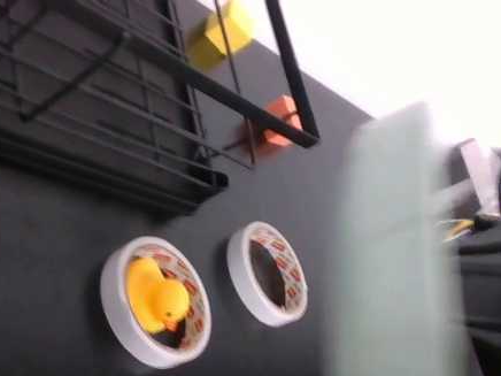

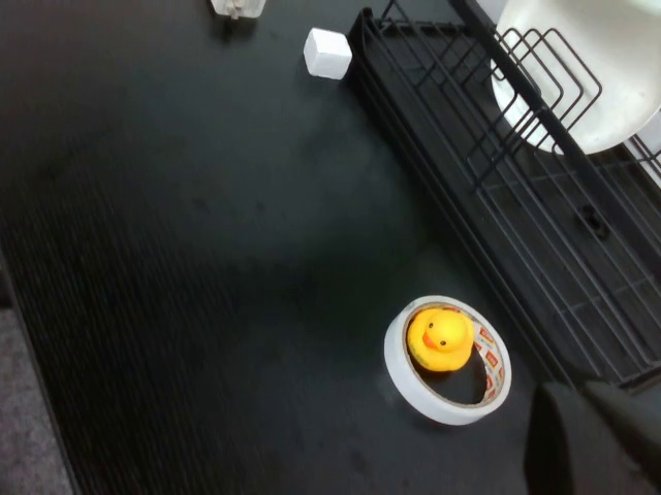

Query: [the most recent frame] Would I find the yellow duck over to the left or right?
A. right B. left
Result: A. right
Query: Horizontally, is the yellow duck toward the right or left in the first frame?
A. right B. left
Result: B. left
